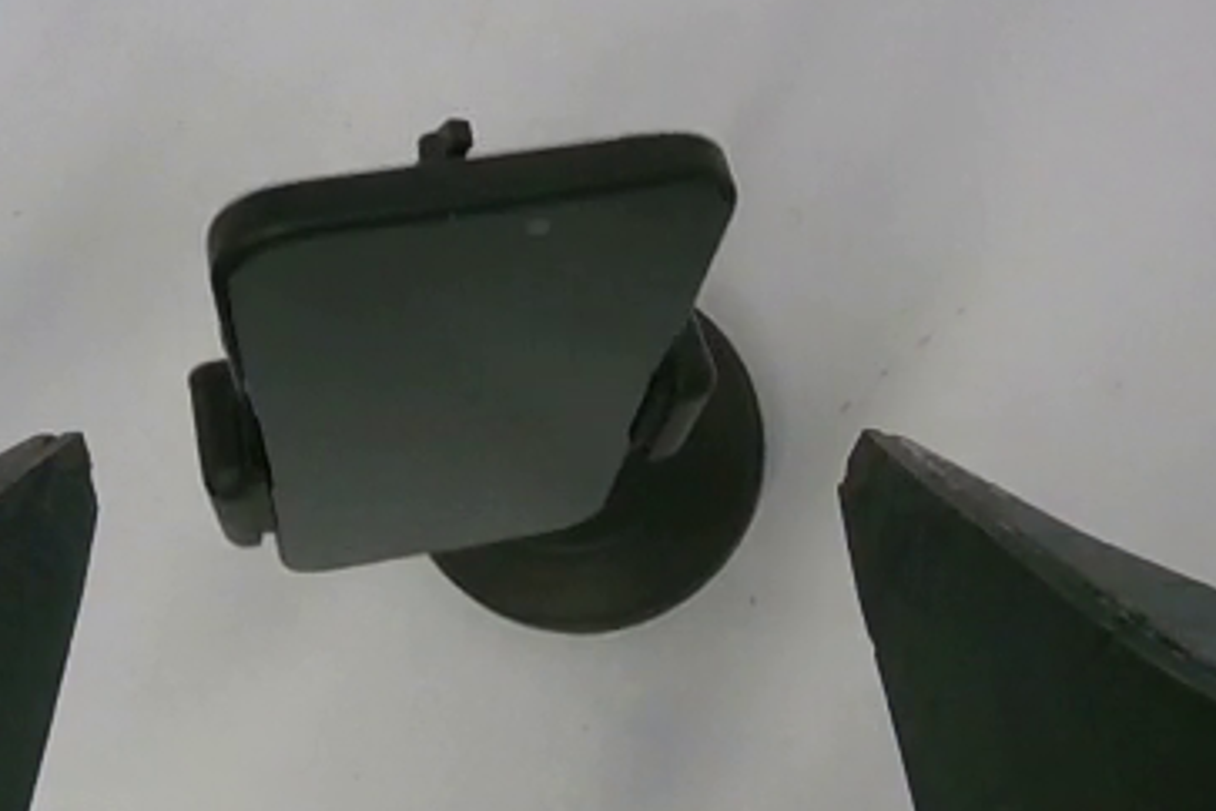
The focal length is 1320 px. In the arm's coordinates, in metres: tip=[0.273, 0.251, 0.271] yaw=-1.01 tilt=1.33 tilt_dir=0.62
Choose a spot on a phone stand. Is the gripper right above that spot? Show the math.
Phone stand: pixel (628, 561)
Where the gripper would land: (699, 734)
Gap right in the picture ≈ -0.016 m
Gap up in the picture ≈ 0.046 m
Picture right, in the arm's axes = (cos(yaw), sin(yaw)) = (cos(-1.01), sin(-1.01)) = (0.532, -0.847)
Picture up, in the arm's axes = (-sin(yaw), cos(yaw)) = (0.847, 0.532)
Move = gap right × picture right + gap up × picture up = -0.016 × (0.532, -0.847) + 0.046 × (0.847, 0.532) = (0.030, 0.038) m
Target = tip + move = (0.273, 0.251) + (0.030, 0.038) = (0.303, 0.289) m
Length of the move = √(0.030² + 0.038²) = 0.048 m
Lined up (within 0.02 m)? 0.048 ≥ 0.02, so no
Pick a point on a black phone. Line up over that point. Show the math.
Black phone: pixel (447, 326)
Where the gripper would land: (699, 734)
Gap right in the picture ≈ -0.010 m
Gap up in the picture ≈ 0.031 m
Picture right, in the arm's axes = (cos(yaw), sin(yaw)) = (cos(-1.01), sin(-1.01)) = (0.532, -0.847)
Picture up, in the arm's axes = (-sin(yaw), cos(yaw)) = (0.847, 0.532)
Move = gap right × picture right + gap up × picture up = -0.010 × (0.532, -0.847) + 0.031 × (0.847, 0.532) = (0.021, 0.025) m
Target = tip + move = (0.273, 0.251) + (0.021, 0.025) = (0.294, 0.276) m
Length of the move = √(0.021² + 0.025²) = 0.033 m
Lined up to begin with (within 0.02 m)? 0.033 ≥ 0.02, so no
